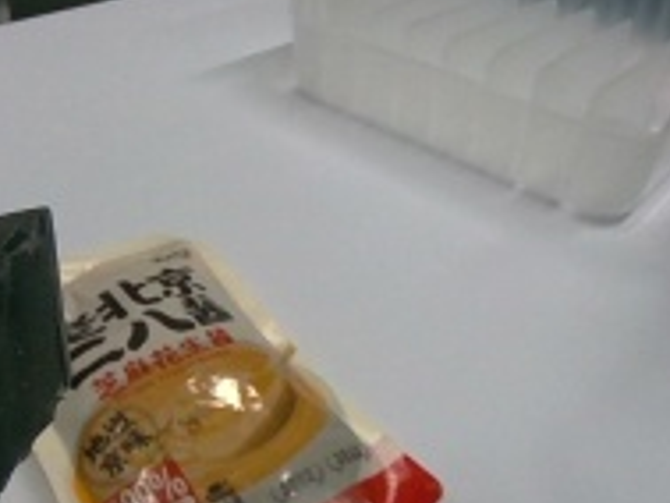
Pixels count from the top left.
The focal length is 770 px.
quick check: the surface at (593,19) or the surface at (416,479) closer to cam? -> The surface at (416,479) is closer to the camera.
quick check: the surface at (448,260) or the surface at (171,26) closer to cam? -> The surface at (448,260) is closer to the camera.
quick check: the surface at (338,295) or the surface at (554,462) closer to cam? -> The surface at (554,462) is closer to the camera.
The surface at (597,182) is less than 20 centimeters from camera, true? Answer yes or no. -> No
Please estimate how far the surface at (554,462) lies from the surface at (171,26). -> I'd say 40.6 centimeters.
